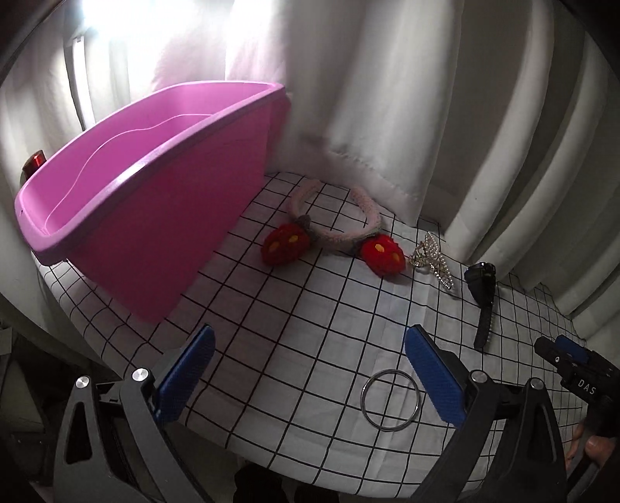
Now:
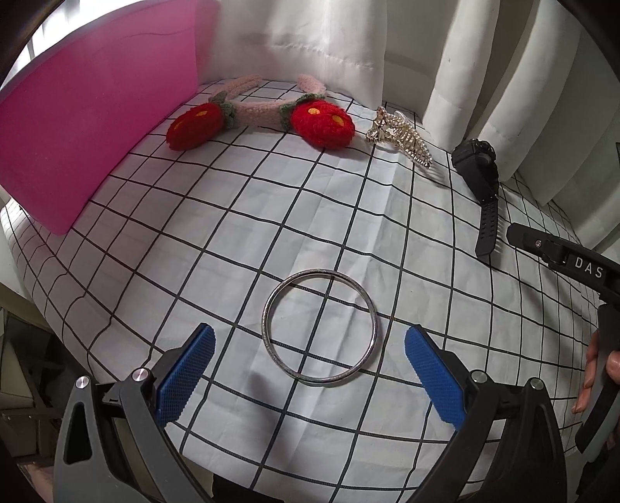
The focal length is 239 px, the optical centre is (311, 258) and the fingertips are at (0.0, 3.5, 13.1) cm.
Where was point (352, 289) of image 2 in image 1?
[406, 378]
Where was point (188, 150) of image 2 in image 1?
[278, 266]
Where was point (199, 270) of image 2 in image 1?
[316, 372]
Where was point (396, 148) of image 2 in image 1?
[428, 269]
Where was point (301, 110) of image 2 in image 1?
[370, 245]
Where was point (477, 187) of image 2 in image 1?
[479, 295]
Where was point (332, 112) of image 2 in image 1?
[392, 250]
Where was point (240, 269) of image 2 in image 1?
[344, 371]
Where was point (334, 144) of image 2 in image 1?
[391, 273]
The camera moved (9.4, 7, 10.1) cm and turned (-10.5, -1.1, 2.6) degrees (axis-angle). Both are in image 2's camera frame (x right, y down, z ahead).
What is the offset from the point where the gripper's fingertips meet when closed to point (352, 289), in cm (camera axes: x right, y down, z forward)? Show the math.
In image 1: (406, 378)
Lens distortion: too large to triangulate
Depth ≈ 15.7 cm
Right of the camera = (x - centre x) · depth / focal length = (352 - 311) · 15.7 / 239 = 2.7 cm
Down from the camera = (y - centre y) · depth / focal length = (289 - 258) · 15.7 / 239 = 2.0 cm
From the fingertips = (right, down, depth) - fingertips = (2.7, 2.0, 15.7) - (0.0, 3.5, 13.1) = (2.7, -1.5, 2.6) cm
Between the fingers? no
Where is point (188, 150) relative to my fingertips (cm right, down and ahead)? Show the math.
In image 1: (278, 266)
Lens distortion: too large to triangulate
Depth ≈ 21.3 cm
Right of the camera ≈ -13.2 cm
Down from the camera ≈ -11.6 cm
From the fingertips = (right, down, depth) - fingertips = (-13.2, -11.6, 21.3) - (0.0, 3.5, 13.1) = (-13.2, -15.1, 8.2) cm
Between the fingers? no
